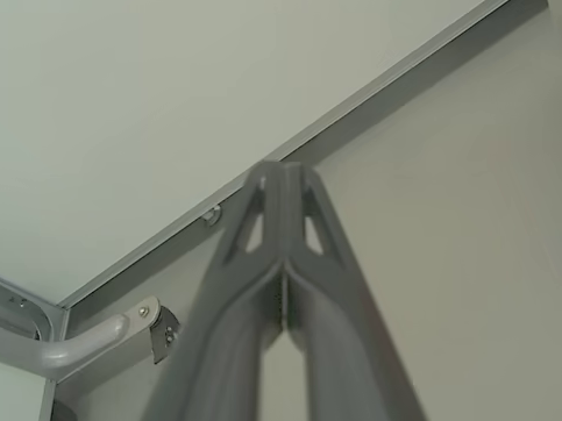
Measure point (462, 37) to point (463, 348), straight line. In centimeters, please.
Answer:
roughly 43.1 cm
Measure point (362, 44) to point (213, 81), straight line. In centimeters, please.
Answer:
roughly 19.1 cm
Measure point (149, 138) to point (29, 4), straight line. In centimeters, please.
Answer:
roughly 22.8 cm
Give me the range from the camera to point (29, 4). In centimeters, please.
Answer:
58.9 cm from the camera.
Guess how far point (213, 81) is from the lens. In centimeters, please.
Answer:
It's roughly 70.0 cm from the lens.
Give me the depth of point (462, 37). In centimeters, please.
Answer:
78.3 cm, roughly.
